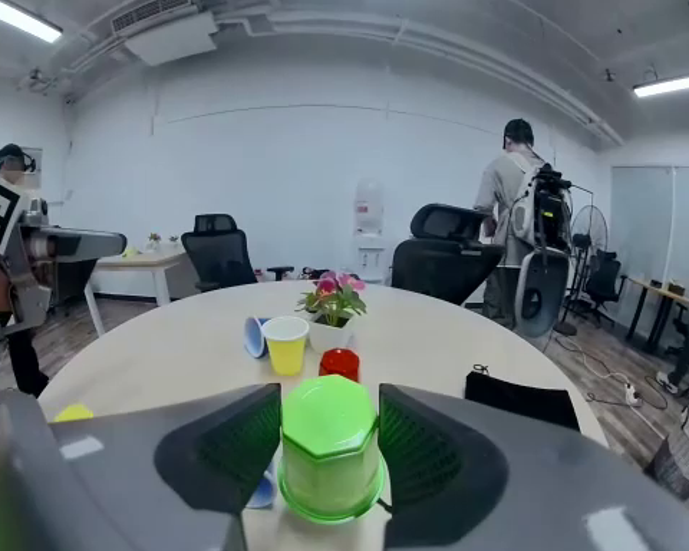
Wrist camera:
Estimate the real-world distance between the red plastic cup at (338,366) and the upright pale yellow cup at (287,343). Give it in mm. 93
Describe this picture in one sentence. A gripper holds a green cup over a round table with other colourful cups and a potted flower, in an office-like room with people and chairs in the background.
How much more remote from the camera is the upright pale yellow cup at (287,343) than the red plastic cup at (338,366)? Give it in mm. 56
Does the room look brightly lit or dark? The room looks brightly lit, with lights on at the ceiling.
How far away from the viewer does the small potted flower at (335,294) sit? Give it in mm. 351
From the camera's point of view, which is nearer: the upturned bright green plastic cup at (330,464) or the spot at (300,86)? upturned bright green plastic cup at (330,464)
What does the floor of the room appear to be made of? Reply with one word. Wood
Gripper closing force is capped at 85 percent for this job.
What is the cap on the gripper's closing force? 85 percent
